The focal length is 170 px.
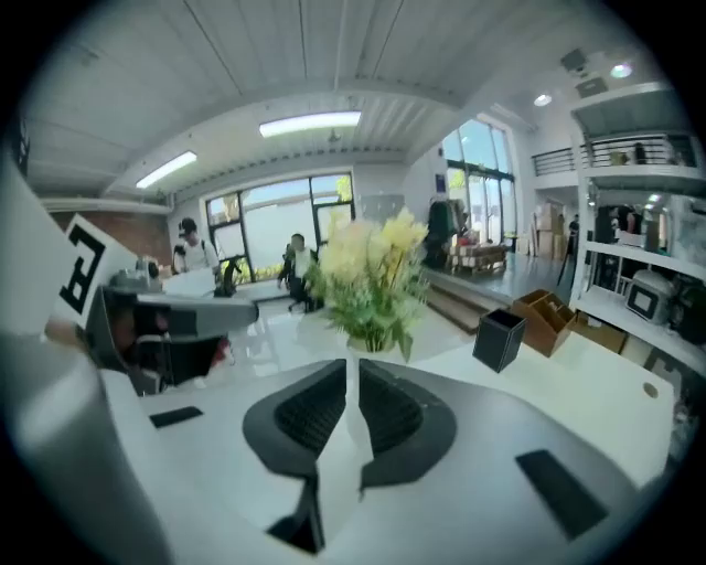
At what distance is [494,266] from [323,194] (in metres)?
3.78

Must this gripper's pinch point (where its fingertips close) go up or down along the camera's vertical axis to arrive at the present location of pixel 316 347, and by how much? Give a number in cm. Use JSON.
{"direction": "down", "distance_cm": 73.1}

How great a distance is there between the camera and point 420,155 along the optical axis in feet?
8.80

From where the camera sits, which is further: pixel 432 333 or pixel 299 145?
pixel 299 145

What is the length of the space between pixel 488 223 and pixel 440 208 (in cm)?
222.8

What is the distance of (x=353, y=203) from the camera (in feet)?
11.49

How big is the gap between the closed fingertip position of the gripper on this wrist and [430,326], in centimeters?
206.7

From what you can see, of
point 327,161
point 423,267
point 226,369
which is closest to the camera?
point 226,369

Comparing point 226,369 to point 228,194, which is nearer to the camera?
point 226,369

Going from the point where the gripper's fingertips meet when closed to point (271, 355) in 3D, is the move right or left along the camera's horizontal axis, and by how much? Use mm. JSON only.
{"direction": "left", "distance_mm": 936}

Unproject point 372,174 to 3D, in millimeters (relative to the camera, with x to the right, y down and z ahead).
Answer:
(420, -2231, 3178)

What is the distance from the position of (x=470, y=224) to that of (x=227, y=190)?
6066 mm

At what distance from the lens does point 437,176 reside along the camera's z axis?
10.701ft

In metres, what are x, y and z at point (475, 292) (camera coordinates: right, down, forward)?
(1.740, 0.180, 2.034)

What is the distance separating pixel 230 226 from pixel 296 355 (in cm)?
348.8

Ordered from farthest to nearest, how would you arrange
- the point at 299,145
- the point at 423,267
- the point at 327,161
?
1. the point at 423,267
2. the point at 327,161
3. the point at 299,145

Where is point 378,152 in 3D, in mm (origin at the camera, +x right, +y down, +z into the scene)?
(551, -2651, 2955)

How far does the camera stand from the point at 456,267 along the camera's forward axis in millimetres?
2892

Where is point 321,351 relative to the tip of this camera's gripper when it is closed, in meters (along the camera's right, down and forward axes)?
(-0.338, 0.744, 1.656)

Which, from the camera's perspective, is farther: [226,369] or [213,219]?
[213,219]

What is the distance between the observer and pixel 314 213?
11.449 feet

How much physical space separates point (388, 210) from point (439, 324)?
2.23m

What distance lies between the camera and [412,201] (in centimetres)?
335.8

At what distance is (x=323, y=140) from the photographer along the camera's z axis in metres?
2.40

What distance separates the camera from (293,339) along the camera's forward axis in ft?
6.73

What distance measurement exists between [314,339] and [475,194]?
5.24 metres

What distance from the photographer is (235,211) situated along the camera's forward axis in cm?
324.7
